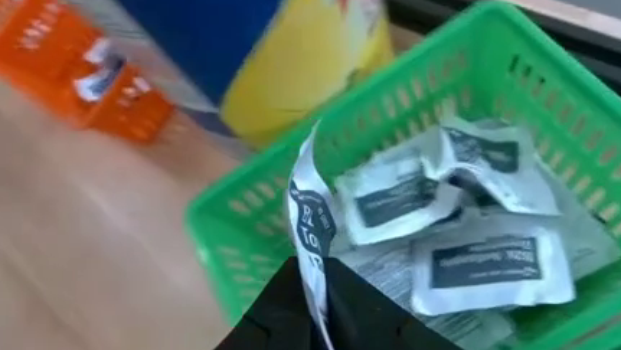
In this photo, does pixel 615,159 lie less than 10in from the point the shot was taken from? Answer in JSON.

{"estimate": true}

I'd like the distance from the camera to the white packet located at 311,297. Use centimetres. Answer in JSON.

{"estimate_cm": 8.2}

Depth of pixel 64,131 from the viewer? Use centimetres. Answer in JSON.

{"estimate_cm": 30.9}

